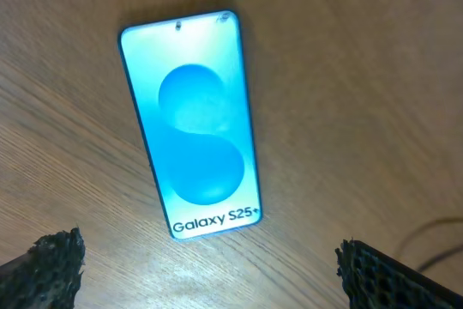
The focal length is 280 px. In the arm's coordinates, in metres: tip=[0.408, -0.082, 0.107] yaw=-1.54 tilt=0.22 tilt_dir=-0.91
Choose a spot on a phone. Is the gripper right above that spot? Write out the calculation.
Phone: pixel (183, 51)
Going straight down, the gripper lands at: (188, 154)
Error right in the image: about -0.002 m
Error up in the image: about 0.068 m
Image right, in the arm's axes = (cos(yaw), sin(yaw)) = (cos(-1.54), sin(-1.54)) = (0.031, -1.000)
Image up, in the arm's axes = (-sin(yaw), cos(yaw)) = (1.000, 0.031)
Move = error right * image right + error up * image up = -0.002 * (0.031, -1.000) + 0.068 * (1.000, 0.031) = (0.068, 0.004) m
New position = tip + move = (0.408, -0.082) + (0.068, 0.004) = (0.476, -0.078) m
Distance to move = sqrt(0.068^2 + 0.004^2) = 0.068 m
Lined up (within 0.02 m)? 0.068 >= 0.02, so no
